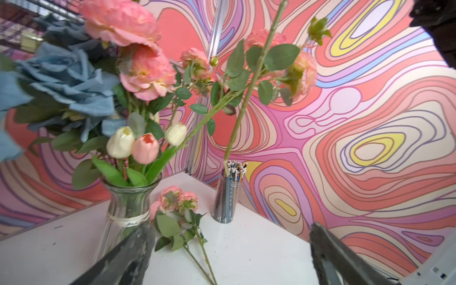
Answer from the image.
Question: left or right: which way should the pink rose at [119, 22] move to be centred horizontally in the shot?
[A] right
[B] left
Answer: [A]

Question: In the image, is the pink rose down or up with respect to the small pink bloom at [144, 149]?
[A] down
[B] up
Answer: [B]

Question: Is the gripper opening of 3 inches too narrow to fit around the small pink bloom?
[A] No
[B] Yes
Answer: [A]

